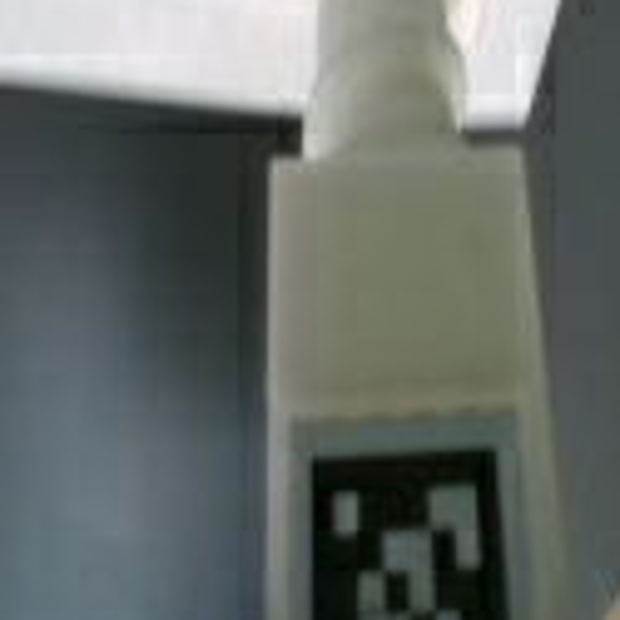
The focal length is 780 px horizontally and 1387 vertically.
(1) depth from camera for point 181,374
Solution: 328 mm
(2) How far into the scene is point 62,71, counting from the camera?
Solution: 219 mm
(3) From the camera, how far is point 572,270?
Solution: 304 mm
(4) From this vantage point, how far off is point 96,131?
Solution: 265 mm
(5) Measure the straight-line distance from point 572,270 to point 62,71.
Solution: 193 mm
(6) Looking at this photo, what's the depth of point 255,136?
Solution: 268 mm
